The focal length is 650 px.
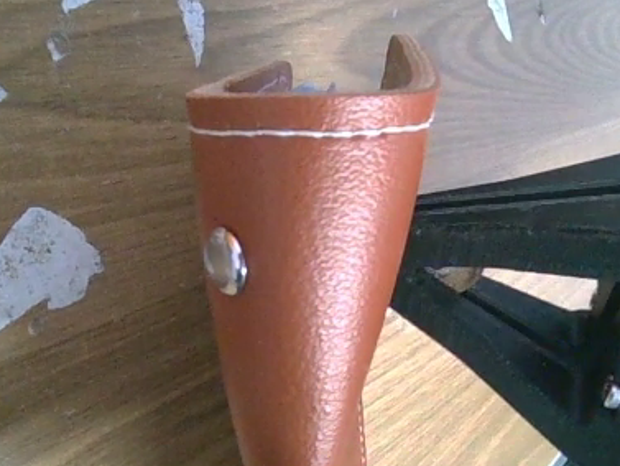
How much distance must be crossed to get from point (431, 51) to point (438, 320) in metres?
0.088

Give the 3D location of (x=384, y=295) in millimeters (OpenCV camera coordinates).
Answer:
(8, 7, 69)

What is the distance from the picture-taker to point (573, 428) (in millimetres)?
138

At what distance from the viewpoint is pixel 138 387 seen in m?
0.126

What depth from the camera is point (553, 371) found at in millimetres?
150

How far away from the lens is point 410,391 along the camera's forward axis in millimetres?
205

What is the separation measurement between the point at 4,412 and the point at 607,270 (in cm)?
11.1

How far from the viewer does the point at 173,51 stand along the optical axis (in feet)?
0.415

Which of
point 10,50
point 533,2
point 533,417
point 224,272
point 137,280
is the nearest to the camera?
point 224,272

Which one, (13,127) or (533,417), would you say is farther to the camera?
(533,417)

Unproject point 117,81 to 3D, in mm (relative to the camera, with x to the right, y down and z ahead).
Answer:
(-35, -27, 118)

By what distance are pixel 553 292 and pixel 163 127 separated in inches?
8.74

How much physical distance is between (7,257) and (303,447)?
0.212ft

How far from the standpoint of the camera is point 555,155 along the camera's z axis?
278 mm

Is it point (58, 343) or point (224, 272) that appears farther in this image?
point (58, 343)

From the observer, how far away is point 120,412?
123 millimetres

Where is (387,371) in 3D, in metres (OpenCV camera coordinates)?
(0.023, 0.042, 0.194)

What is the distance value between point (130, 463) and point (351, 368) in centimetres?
7.8

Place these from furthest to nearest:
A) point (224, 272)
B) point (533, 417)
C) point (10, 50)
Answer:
point (533, 417)
point (10, 50)
point (224, 272)

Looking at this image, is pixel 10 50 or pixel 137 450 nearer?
pixel 10 50

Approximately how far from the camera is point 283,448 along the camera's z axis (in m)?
0.066

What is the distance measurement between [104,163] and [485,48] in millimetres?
150

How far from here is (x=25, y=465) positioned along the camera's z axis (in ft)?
0.356
